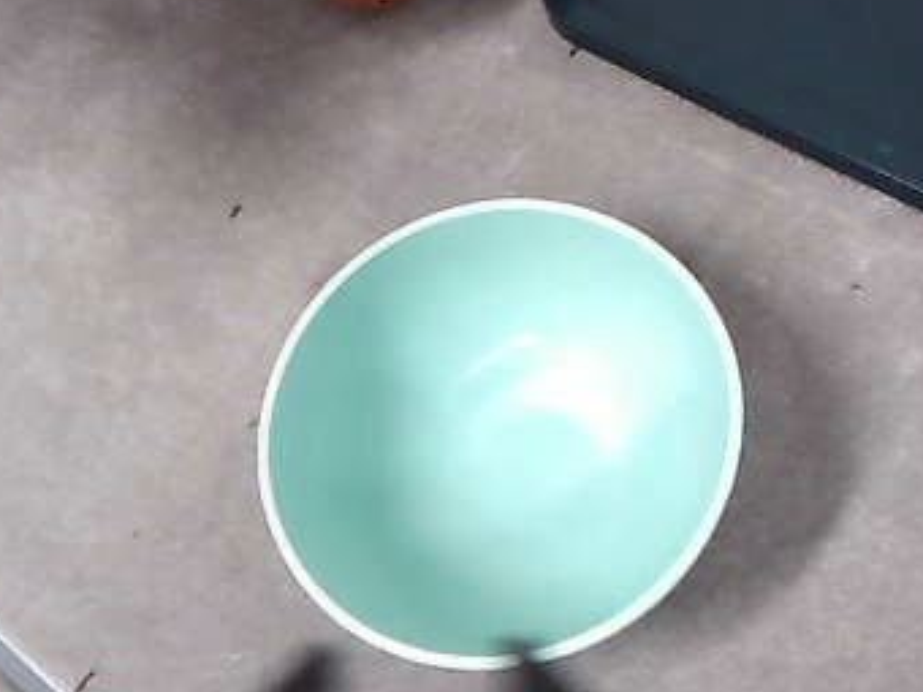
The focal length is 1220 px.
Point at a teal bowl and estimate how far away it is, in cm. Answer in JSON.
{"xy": [506, 402], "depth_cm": 35.0}
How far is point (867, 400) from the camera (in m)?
0.324
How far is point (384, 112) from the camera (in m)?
0.403
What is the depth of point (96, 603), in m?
0.372
